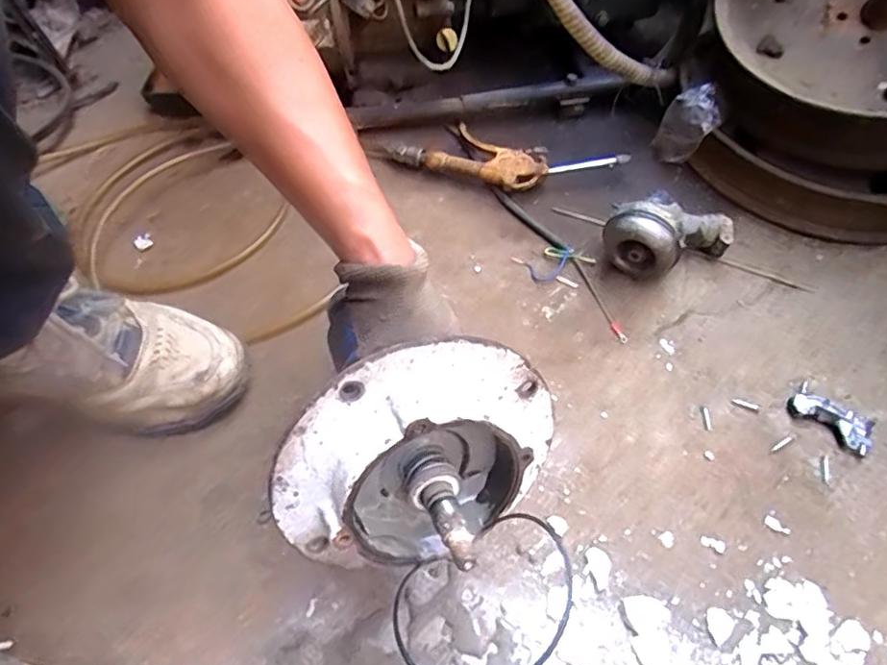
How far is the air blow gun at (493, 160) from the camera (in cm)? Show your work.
Edges: (367, 145), (629, 159)
True span ≈ 30.5 cm
Apparent span = √((629 - 367)² + (159 - 145)²) = 262 px
Focal length ≈ 580 px
Depth = focal length · true span / apparent span = 580 · 30.5 / 262 = 67.5 cm
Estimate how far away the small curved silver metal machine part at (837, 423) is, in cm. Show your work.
Edges: (788, 398), (872, 446)
True span ≈ 8.1 cm
Apparent span = √((872 - 788)² + (446 - 398)²) = 97 px
Depth = focal length · true span / apparent span = 580 · 8.1 / 97 = 48.4 cm
